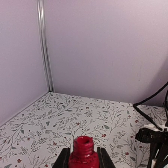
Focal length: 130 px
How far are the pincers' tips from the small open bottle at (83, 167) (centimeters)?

3.2 cm

